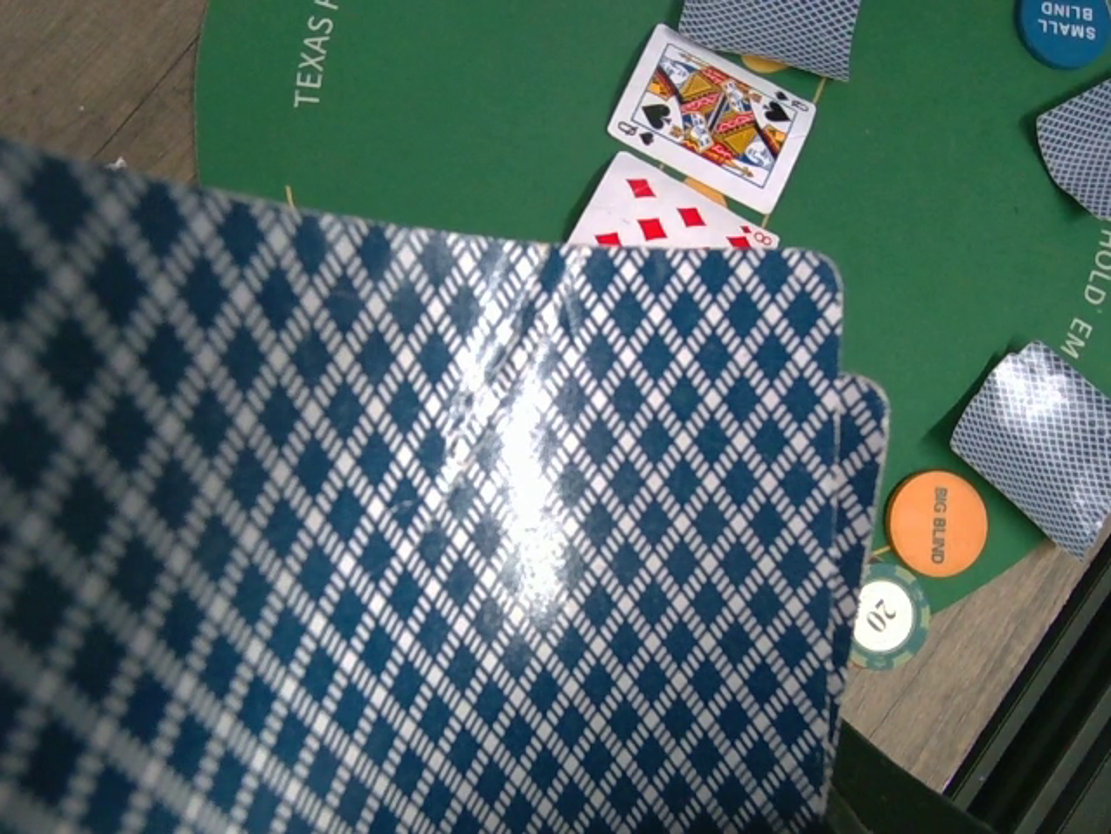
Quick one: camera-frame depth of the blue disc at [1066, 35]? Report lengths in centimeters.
33 cm.
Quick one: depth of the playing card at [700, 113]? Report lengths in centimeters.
31 cm.
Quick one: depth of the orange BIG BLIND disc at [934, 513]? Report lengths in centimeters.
31 cm.
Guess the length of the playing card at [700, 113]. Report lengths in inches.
3 in.
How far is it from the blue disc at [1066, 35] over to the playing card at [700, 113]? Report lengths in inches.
8 in.
